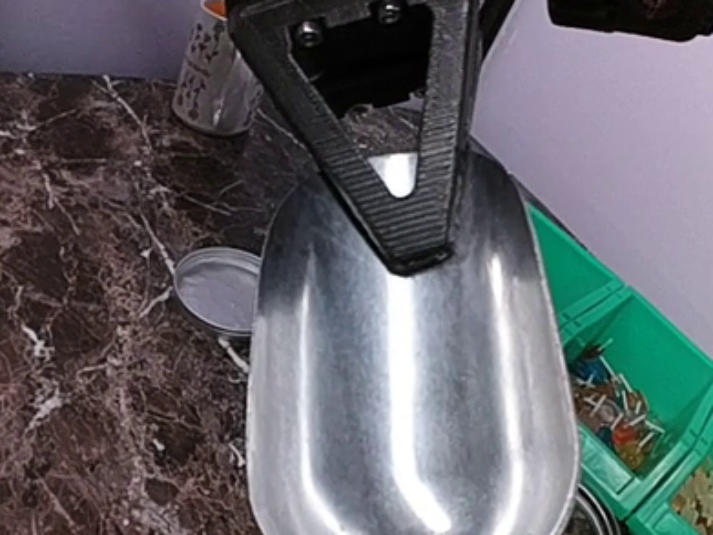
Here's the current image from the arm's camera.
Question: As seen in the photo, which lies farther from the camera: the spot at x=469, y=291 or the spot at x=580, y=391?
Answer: Farther: the spot at x=580, y=391

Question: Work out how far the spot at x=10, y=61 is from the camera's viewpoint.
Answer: I'd estimate 60.4 cm.

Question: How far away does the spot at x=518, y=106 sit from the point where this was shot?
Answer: It's roughly 86.2 cm from the lens.

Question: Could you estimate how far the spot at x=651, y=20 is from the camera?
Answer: Maybe 16.6 cm.

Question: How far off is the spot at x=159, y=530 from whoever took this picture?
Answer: Somewhere near 27.8 cm.

